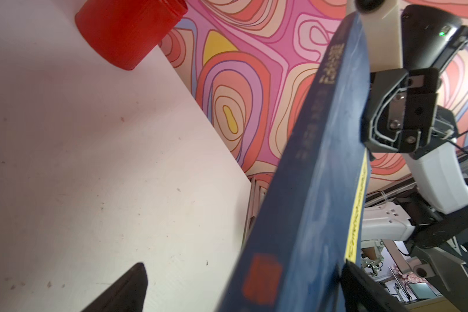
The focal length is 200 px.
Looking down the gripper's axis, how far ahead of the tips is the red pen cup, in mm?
312 millimeters
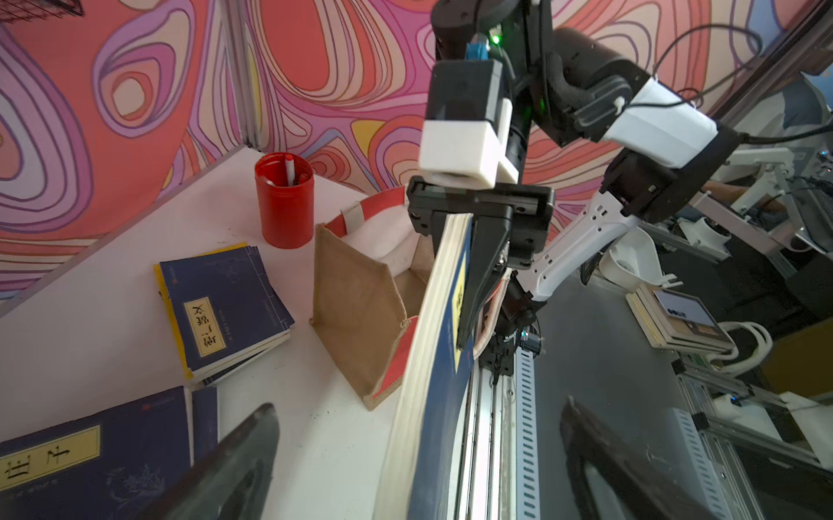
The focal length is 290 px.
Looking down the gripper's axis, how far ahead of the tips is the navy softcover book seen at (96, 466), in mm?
121 millimeters
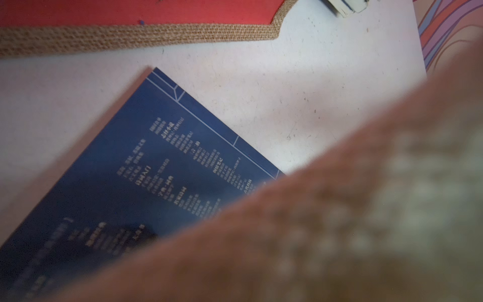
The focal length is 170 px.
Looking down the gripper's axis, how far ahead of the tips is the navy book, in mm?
28 millimeters
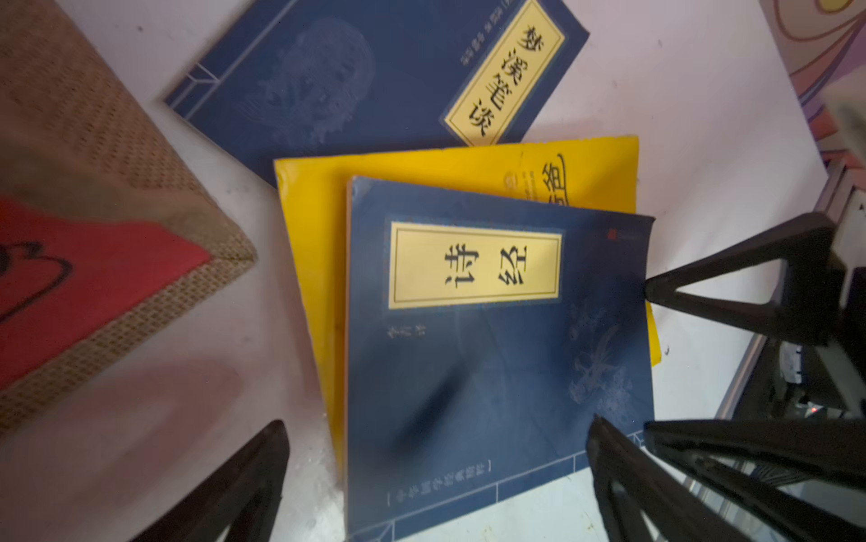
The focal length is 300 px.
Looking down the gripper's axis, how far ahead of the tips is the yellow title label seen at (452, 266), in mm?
52 millimeters
